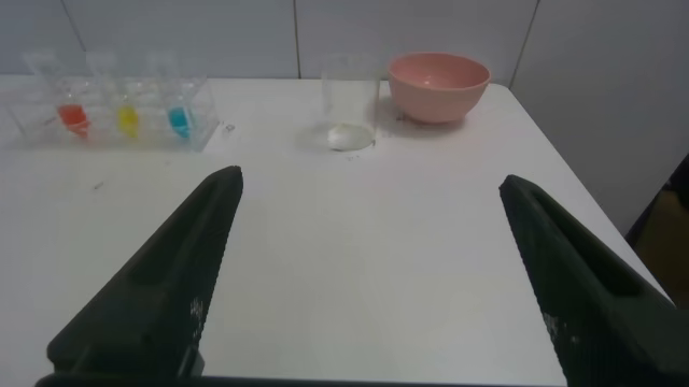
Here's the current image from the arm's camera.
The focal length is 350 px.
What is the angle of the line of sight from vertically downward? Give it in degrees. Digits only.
50
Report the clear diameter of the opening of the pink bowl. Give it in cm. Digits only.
14.3
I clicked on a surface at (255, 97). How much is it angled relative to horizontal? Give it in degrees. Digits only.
0
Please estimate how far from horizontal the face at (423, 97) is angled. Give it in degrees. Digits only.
70
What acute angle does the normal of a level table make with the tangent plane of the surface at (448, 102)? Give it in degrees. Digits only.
18
